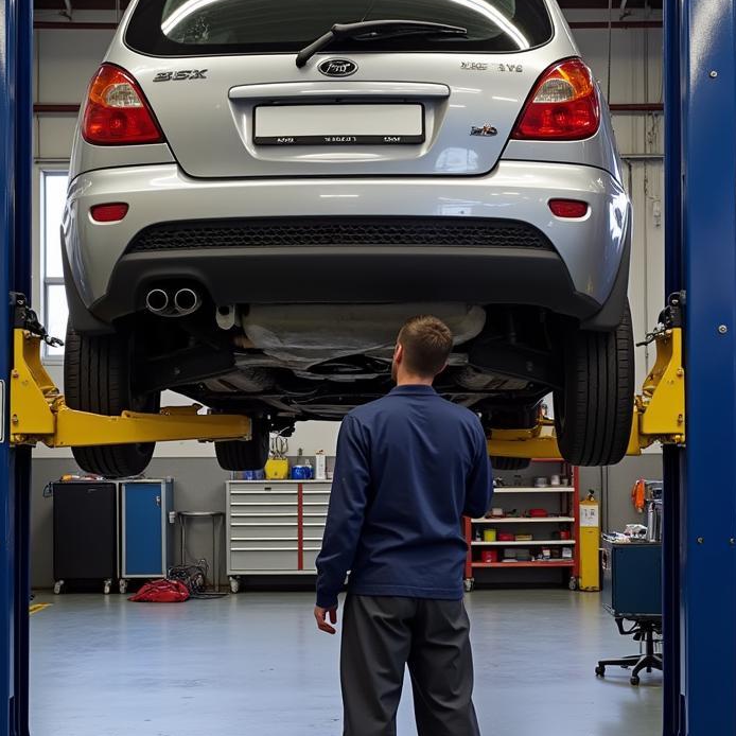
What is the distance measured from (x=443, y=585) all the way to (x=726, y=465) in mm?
1081

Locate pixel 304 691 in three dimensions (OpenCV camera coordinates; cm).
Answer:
(-31, 161, 607)

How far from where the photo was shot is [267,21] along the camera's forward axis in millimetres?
3102

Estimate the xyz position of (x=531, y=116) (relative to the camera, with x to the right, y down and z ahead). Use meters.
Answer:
(0.40, -0.61, 2.93)

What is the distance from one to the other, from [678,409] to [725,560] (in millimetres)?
485

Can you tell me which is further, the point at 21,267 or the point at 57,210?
the point at 57,210

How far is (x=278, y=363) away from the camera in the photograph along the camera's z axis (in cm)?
354

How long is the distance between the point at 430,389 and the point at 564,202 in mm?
663

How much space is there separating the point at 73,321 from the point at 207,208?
58cm

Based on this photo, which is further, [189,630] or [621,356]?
[189,630]

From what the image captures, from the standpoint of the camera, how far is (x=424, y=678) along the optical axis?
127 inches

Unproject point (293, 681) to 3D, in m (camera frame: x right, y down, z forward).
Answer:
(-0.39, 1.65, 6.40)

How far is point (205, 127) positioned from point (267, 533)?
29.3 feet

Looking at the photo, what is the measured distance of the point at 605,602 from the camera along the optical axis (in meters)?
10.5

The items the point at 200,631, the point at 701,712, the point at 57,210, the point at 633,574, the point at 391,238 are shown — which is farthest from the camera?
the point at 57,210

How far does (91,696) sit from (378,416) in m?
3.50

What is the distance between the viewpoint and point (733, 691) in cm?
372

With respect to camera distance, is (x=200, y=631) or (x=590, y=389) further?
(x=200, y=631)

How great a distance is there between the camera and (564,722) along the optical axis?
5370 millimetres

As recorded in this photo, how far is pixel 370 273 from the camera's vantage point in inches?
115

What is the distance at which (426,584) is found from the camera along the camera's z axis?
3.18 meters

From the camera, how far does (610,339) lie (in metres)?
3.35

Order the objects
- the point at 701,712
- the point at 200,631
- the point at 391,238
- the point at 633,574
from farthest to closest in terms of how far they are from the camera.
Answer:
the point at 200,631, the point at 633,574, the point at 701,712, the point at 391,238
